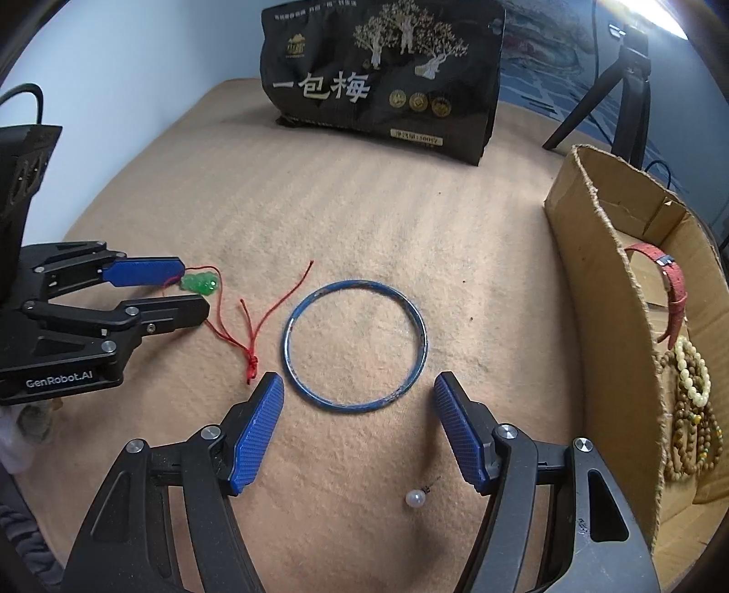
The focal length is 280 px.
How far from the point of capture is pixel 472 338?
13.0 cm

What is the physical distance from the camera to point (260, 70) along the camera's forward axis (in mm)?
207

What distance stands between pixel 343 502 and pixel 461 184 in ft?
0.70

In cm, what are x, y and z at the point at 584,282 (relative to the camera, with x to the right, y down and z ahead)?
(12.2, -1.1, 11.5)

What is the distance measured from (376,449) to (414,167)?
0.642ft

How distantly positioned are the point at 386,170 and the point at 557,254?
0.14m

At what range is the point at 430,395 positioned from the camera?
0.387 feet

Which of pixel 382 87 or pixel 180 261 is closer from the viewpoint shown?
pixel 180 261

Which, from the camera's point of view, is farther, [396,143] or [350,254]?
[396,143]

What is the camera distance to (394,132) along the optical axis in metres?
0.21

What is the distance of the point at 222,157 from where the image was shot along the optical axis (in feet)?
0.78

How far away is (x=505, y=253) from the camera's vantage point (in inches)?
6.02

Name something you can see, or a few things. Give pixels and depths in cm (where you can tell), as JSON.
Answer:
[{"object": "red watch", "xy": [670, 292]}, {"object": "blue bangle", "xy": [356, 347]}, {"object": "pearl earring", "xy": [416, 497], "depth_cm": 9.2}, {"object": "tan blanket", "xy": [365, 192], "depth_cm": 18.7}, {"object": "cardboard box", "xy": [606, 292]}, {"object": "black snack bag", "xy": [383, 78], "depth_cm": 17.7}]

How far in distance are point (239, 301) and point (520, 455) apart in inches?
5.93

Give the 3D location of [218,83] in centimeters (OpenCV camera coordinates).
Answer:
(-27.2, -42.4, 36.7)

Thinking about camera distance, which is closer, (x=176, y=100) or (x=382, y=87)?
(x=382, y=87)

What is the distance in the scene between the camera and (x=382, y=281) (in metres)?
0.15

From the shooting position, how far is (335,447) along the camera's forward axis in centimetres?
11.0
